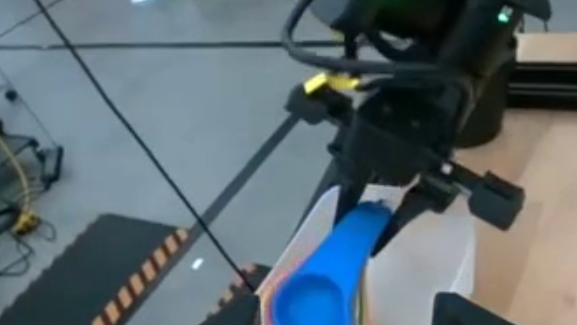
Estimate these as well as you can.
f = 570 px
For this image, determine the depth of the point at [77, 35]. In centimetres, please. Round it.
The point at [77, 35] sits about 469 centimetres away.
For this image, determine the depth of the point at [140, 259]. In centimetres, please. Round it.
The point at [140, 259] sits about 211 centimetres away.
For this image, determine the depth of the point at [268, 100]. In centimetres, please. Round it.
The point at [268, 100] sits about 285 centimetres away.
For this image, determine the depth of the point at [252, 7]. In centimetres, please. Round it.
The point at [252, 7] sits about 399 centimetres away.
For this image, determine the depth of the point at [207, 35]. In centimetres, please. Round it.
The point at [207, 35] sits about 382 centimetres away.
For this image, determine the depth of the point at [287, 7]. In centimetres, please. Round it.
The point at [287, 7] sits about 380 centimetres away.
